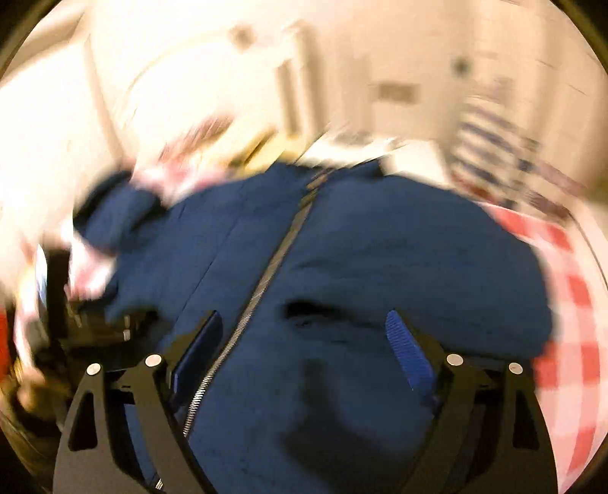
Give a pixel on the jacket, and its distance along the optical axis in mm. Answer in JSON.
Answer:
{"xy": [380, 247], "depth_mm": 212}

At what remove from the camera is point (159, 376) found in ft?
0.20

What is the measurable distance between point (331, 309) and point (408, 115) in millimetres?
968

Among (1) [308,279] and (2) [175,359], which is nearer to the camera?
(2) [175,359]

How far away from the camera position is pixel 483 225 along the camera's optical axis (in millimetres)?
205

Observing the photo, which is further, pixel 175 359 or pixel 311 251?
pixel 311 251

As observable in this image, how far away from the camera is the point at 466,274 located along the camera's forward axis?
173 mm

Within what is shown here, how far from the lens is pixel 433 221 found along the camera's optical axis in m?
0.23

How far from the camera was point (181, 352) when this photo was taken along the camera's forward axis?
7.2 centimetres

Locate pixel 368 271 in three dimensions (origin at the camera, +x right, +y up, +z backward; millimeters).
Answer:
(54, -17, -195)

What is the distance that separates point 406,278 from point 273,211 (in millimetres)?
170

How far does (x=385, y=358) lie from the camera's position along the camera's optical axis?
0.460ft

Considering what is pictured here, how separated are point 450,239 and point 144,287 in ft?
1.09

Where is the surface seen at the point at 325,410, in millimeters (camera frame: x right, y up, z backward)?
(13, -99, -122)

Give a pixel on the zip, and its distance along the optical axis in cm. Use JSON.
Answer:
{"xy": [266, 274], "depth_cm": 21.1}

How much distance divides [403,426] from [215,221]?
11.40 inches

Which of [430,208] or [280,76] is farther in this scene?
[280,76]

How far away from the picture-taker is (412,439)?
0.322 ft

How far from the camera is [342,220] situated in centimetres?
24.6
